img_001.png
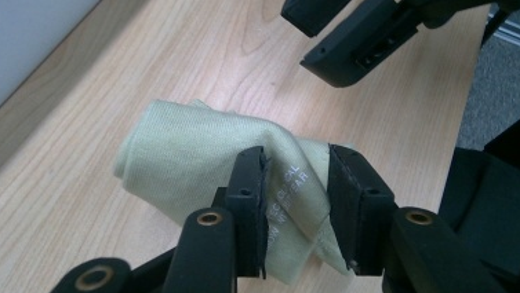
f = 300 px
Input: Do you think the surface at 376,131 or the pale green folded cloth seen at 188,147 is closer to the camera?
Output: The pale green folded cloth seen at 188,147.
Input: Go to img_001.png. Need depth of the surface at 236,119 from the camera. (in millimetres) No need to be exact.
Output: Approximately 95 mm.
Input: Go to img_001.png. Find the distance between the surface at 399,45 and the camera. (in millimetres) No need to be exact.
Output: Approximately 116 mm.
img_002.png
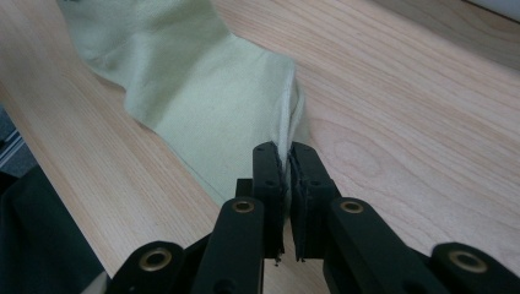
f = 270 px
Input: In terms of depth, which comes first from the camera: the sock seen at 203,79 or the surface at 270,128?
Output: The surface at 270,128.
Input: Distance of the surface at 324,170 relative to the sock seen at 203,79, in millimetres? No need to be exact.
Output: Approximately 111 mm.
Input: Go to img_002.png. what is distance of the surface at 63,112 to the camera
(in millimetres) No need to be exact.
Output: Approximately 188 mm.
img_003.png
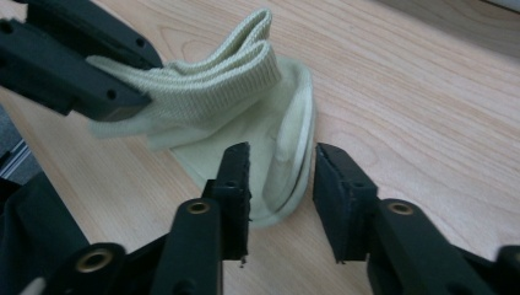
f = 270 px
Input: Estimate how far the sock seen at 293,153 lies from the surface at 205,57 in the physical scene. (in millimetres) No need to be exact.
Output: Approximately 110 mm.
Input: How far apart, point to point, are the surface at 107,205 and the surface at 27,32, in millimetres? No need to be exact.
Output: Approximately 111 mm.
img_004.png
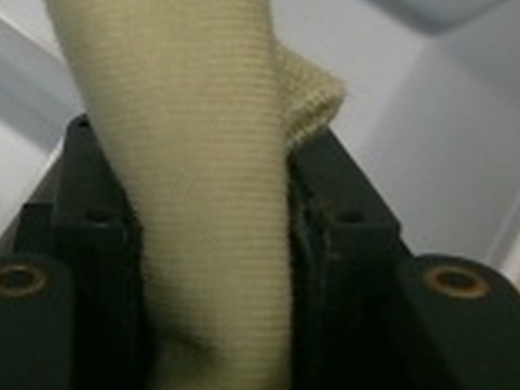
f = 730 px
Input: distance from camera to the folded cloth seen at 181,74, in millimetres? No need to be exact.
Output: Approximately 76 mm.
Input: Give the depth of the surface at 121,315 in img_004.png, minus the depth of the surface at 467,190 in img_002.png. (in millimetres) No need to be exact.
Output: -37 mm.
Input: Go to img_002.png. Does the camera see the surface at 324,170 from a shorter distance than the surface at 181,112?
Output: Yes.
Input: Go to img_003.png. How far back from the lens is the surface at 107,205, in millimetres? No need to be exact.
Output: Approximately 156 mm.
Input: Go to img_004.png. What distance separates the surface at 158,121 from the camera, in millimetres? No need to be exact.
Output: Approximately 76 mm.
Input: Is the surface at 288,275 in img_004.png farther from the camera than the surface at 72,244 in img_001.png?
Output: No.
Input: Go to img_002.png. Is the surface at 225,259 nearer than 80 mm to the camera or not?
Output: Yes.
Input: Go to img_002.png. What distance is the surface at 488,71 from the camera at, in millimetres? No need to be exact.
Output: Approximately 127 mm.
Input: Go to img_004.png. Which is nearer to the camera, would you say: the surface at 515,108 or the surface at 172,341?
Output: The surface at 172,341.
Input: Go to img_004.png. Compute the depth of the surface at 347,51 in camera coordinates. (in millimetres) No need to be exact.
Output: Approximately 186 mm.
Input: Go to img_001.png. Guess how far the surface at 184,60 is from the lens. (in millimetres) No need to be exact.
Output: Approximately 180 mm.
